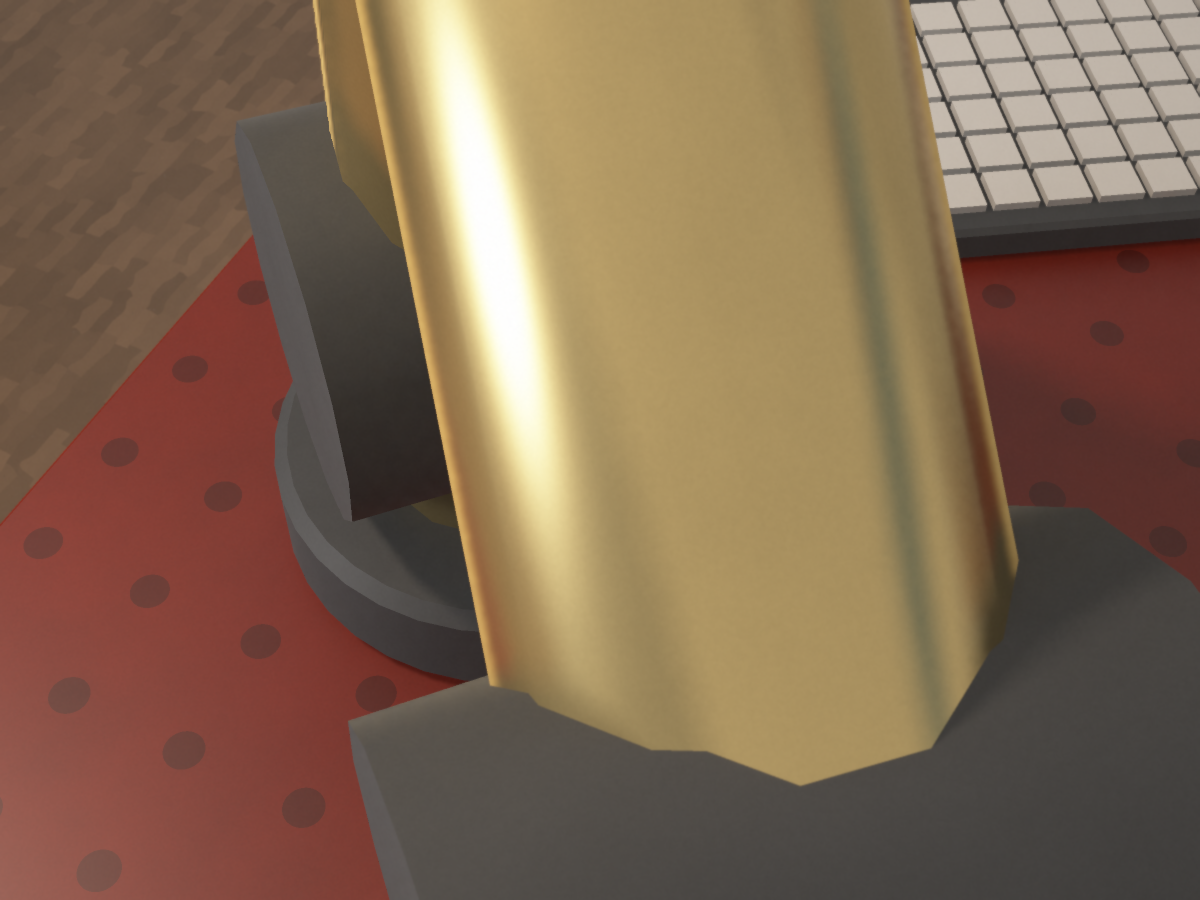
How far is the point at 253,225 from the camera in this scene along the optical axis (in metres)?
0.406

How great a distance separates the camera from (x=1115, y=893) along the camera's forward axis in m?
0.185

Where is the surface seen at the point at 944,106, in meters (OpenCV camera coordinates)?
(0.125, -0.124, 0.561)

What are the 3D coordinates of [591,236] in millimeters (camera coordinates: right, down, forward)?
(-1, -26, 190)

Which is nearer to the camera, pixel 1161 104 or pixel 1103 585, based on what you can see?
pixel 1103 585

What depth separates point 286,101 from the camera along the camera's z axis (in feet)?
4.869

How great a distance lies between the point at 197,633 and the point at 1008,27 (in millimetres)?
377

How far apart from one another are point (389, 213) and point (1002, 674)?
0.596ft

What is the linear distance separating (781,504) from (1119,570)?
5.5 centimetres

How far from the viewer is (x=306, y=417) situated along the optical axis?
417 millimetres

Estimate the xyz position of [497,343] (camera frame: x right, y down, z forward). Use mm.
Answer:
(-13, -14, 199)

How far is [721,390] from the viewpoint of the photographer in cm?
18.7

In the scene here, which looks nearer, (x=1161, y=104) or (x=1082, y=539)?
(x=1082, y=539)

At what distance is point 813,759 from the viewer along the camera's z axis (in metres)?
0.187

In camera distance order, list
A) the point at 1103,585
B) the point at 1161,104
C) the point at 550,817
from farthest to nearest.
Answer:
the point at 1161,104, the point at 1103,585, the point at 550,817

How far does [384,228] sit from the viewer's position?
13.23 inches

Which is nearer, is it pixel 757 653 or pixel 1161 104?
pixel 757 653

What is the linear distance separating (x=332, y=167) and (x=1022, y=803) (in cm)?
21.8

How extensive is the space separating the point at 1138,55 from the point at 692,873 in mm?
487

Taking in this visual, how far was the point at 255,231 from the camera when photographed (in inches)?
15.96

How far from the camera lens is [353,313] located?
13.15 inches

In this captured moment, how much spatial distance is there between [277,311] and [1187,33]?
0.379 metres

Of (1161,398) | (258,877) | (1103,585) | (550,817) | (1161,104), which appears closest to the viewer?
(550,817)
